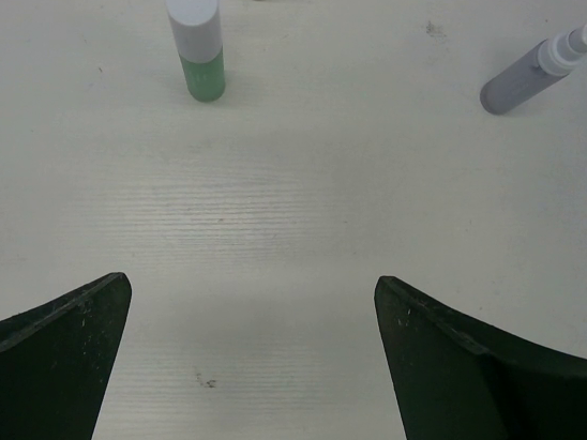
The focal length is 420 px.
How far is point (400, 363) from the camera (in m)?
0.123
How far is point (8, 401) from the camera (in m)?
0.082
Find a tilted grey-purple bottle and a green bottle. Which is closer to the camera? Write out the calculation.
Tilted grey-purple bottle: at (538, 70), depth ≈ 29.6 cm
Green bottle: at (199, 44), depth ≈ 25.3 cm
Comparison: 25.3 < 29.6
Closer to the camera: green bottle
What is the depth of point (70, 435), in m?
0.107
